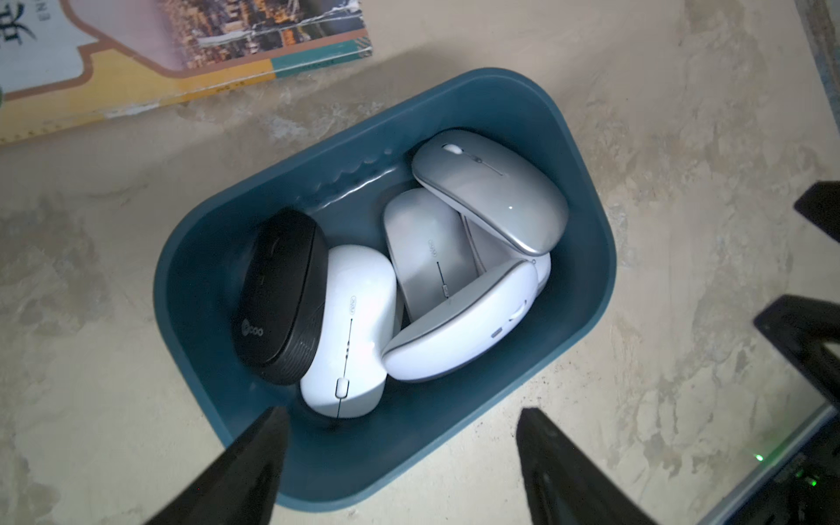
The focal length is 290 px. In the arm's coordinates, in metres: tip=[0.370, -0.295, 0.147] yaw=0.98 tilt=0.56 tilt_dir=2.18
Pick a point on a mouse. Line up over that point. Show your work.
Mouse: pixel (479, 177)
Spot straight below the gripper: (373, 348)
Gap right in the picture: about 0.064 m
Gap up in the picture: about 0.101 m
Picture right, in the arm's axes = (cos(yaw), sin(yaw)) = (cos(0.98), sin(0.98)) = (0.557, 0.830)
Picture up, in the arm's axes = (-sin(yaw), cos(yaw)) = (-0.830, 0.557)
Move = gap right * picture right + gap up * picture up = 0.064 * (0.557, 0.830) + 0.101 * (-0.830, 0.557) = (-0.048, 0.109) m
New position = tip + move = (0.370, -0.295) + (-0.048, 0.109) = (0.322, -0.186) m
Length of the move = sqrt((-0.048)^2 + 0.109^2) = 0.119 m
Lined up already (within 0.02 m)? 0.119 >= 0.02, so no
